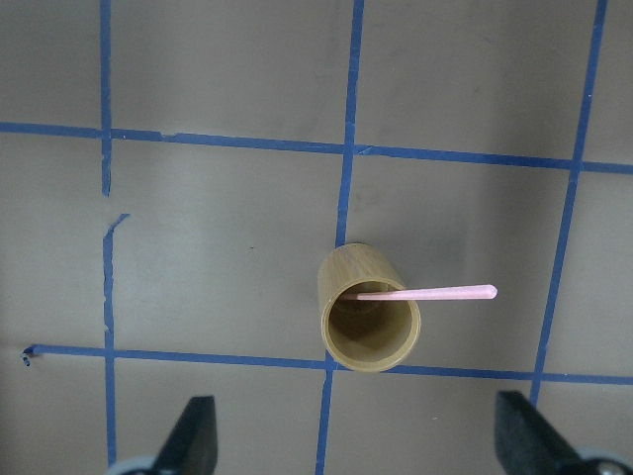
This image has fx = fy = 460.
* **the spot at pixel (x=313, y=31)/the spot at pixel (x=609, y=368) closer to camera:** spot at pixel (x=313, y=31)
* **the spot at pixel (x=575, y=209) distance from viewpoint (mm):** 485
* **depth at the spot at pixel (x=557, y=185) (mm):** 479
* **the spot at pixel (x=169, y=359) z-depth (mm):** 512
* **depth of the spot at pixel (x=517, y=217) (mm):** 486
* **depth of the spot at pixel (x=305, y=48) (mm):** 449
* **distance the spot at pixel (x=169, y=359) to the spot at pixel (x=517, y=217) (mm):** 411
